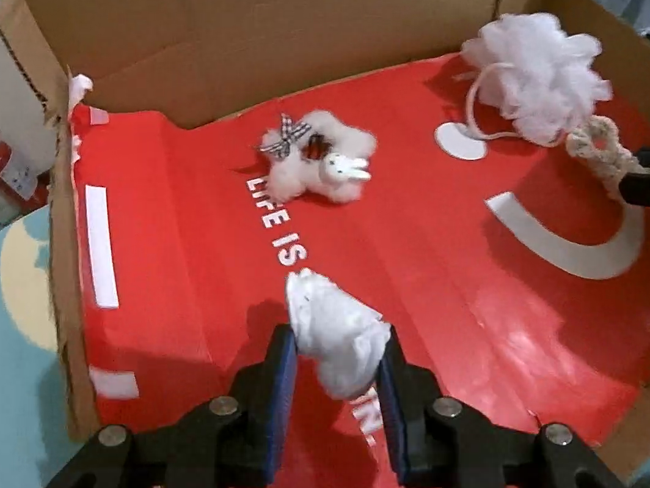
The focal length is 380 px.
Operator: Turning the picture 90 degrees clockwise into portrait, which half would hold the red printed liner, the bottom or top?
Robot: Bottom
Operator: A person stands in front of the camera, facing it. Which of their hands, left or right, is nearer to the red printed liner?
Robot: Left
